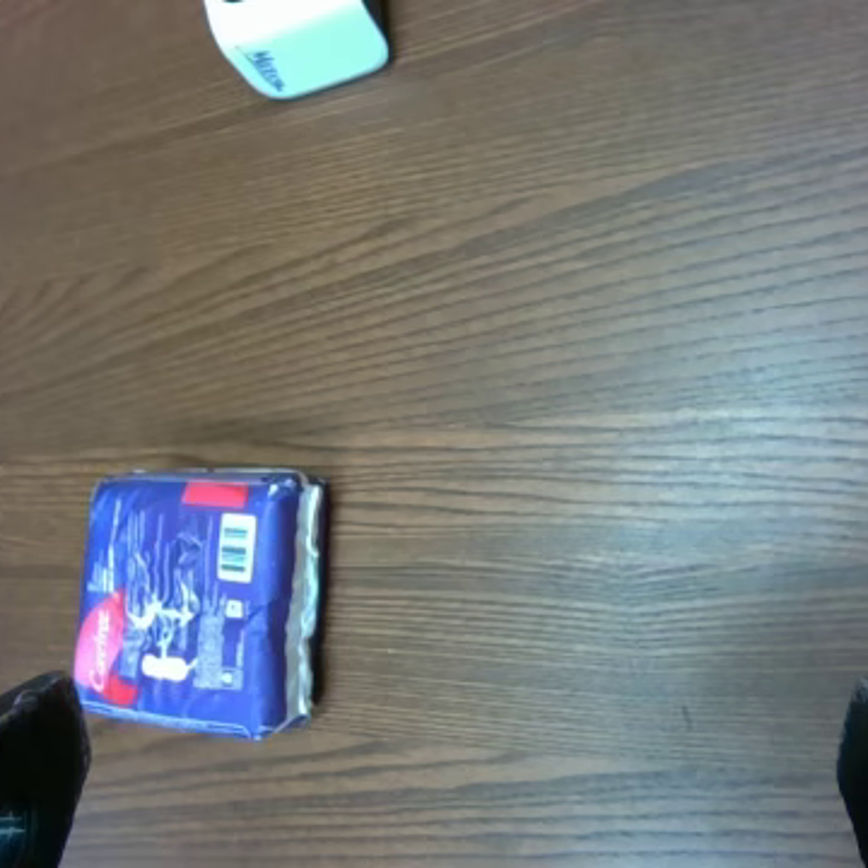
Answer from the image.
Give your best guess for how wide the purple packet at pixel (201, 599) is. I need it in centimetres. 13.1
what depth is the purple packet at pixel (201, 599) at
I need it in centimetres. 39.6
